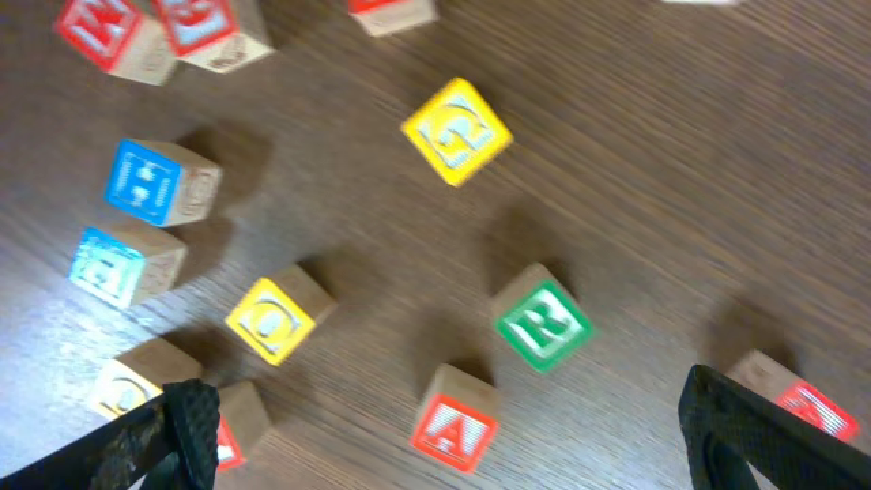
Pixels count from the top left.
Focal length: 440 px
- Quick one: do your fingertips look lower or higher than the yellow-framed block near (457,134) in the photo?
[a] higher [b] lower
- [b] lower
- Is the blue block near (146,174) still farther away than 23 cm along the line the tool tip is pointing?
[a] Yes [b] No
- [b] No
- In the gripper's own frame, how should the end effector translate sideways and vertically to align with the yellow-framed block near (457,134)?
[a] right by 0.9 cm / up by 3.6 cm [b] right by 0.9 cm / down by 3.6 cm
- [a] right by 0.9 cm / up by 3.6 cm
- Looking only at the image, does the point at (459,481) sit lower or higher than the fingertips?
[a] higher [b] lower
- [b] lower
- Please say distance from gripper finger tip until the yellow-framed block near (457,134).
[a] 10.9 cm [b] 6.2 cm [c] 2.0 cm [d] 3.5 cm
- [a] 10.9 cm
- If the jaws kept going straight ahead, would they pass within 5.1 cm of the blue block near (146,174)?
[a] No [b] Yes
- [a] No
